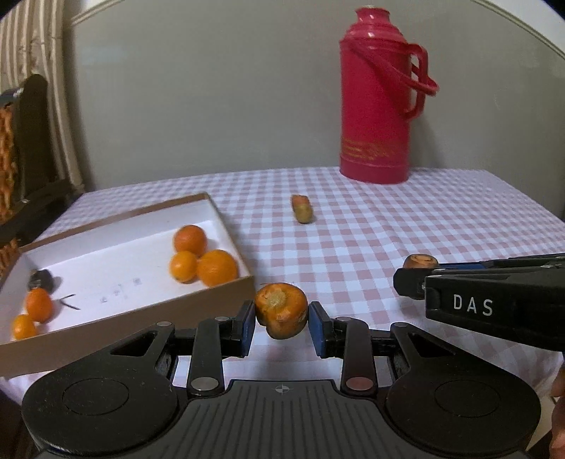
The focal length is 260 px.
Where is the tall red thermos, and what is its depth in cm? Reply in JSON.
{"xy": [378, 106], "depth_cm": 41.0}
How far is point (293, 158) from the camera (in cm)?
60.7
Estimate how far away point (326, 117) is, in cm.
55.3
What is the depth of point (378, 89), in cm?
39.1
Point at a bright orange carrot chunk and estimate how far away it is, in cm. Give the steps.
Position in the image: (281, 307)
Opposite edges: (281, 282), (281, 339)
Span in the image = 339 − 282 = 57 px
Actual span ≈ 3.3 cm
Depth = focal length × actual span / span in the image = 260 × 3.3 / 57 = 15.1 cm
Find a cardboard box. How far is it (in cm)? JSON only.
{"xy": [141, 313], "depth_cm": 17.1}
